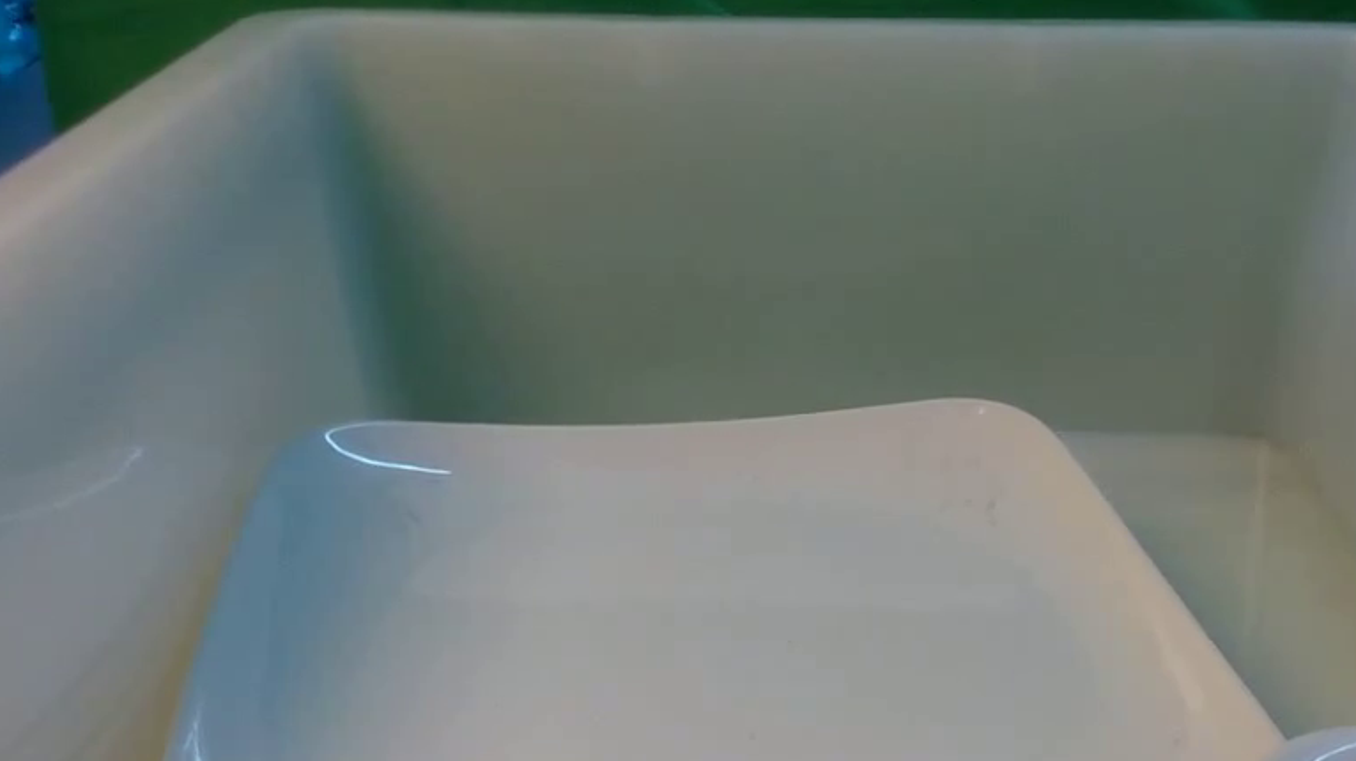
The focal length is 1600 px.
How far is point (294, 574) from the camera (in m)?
0.410
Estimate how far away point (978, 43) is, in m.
0.521
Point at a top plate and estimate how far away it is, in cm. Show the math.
Position in the image: (728, 692)
Opposite edges: (182, 710), (1229, 671)
Size in the image = √((1229 − 182)² + (710 − 671)²) = 1048 px
Physical size ≈ 23.3 cm
Distance = focal length × physical size / size in the image = 1600 × 23.3 / 1048 = 35.6 cm
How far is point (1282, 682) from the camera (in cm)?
45.6
